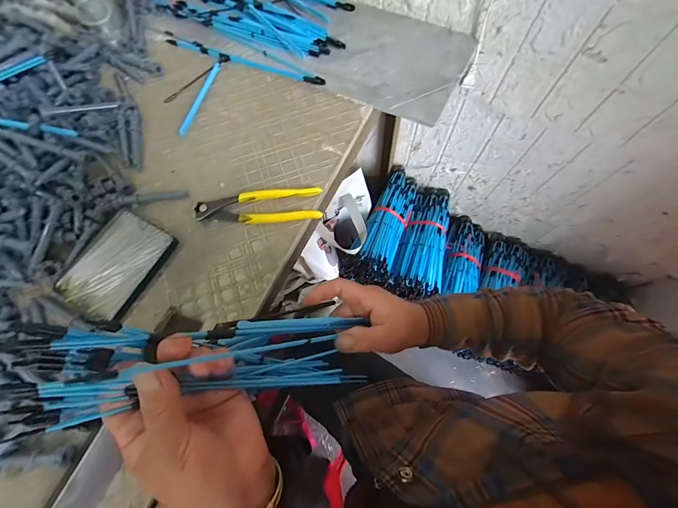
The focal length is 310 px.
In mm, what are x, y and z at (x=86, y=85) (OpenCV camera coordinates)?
(-374, -251, 464)

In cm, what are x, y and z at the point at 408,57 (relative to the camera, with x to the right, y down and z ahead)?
(11.0, -30.9, 47.7)

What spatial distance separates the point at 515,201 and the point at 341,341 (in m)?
0.701

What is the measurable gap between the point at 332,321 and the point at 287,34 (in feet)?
1.538

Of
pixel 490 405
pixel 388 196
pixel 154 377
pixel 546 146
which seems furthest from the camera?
pixel 388 196

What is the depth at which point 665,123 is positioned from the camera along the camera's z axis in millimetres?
459

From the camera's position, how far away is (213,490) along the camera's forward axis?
18.7cm

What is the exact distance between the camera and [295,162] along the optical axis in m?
0.435

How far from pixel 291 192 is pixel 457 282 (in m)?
0.588

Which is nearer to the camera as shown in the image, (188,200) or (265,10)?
(188,200)

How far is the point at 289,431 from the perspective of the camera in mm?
996

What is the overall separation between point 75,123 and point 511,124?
0.725 m

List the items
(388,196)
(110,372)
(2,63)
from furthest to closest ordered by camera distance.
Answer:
(388,196) → (2,63) → (110,372)

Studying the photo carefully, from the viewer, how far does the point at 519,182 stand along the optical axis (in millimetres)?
706

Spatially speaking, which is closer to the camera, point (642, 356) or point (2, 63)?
point (642, 356)

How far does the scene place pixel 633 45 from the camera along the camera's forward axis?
39.9 cm

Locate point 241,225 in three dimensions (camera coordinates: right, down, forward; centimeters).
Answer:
(-12.7, -3.7, 40.7)

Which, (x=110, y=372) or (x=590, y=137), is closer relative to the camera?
(x=110, y=372)

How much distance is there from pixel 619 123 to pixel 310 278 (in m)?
0.749

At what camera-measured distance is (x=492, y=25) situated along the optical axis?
46.1cm

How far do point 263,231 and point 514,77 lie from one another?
1.614ft

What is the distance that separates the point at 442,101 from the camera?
0.448 meters

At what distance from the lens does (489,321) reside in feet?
1.076
